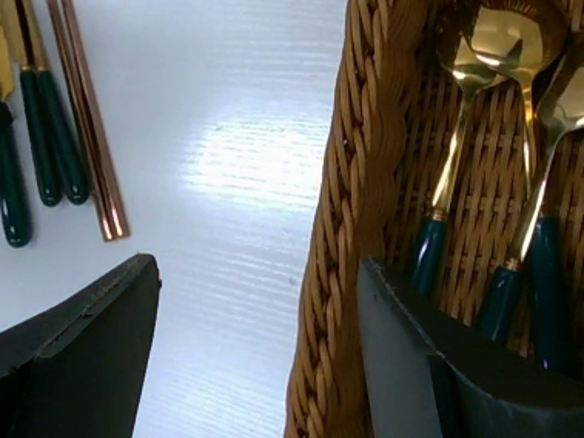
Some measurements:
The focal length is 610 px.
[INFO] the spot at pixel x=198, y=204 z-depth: 12.3 inches
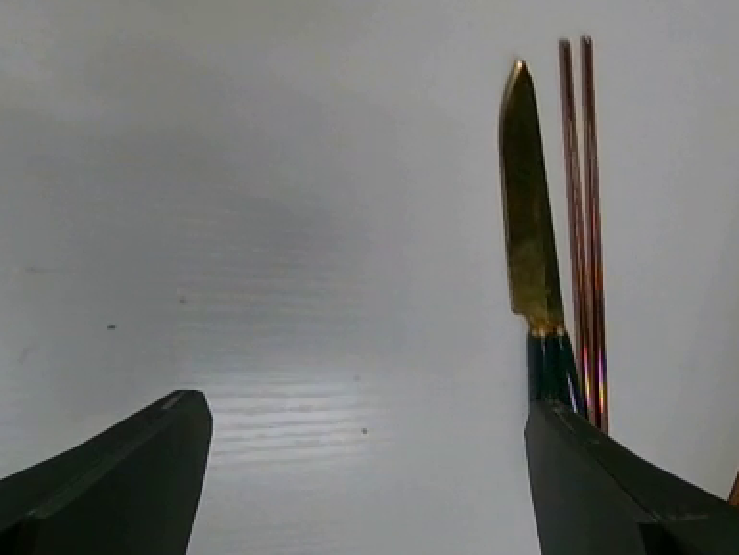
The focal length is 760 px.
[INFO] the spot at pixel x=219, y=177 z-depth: 9.6 inches
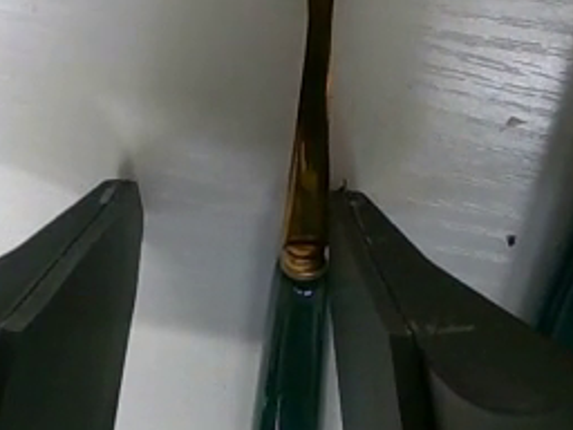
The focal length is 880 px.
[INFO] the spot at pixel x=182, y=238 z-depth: 6.1 inches
